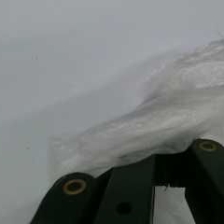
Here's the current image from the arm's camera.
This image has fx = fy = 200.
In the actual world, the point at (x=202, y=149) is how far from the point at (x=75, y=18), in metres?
0.116 m.
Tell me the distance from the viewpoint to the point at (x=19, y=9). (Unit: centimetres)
13.4 cm.
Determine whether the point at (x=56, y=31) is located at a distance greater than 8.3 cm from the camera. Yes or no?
Yes.
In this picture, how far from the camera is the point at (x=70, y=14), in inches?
5.4 in.
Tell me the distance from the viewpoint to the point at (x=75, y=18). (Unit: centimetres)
13.7 cm.
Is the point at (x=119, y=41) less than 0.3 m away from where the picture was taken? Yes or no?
Yes.
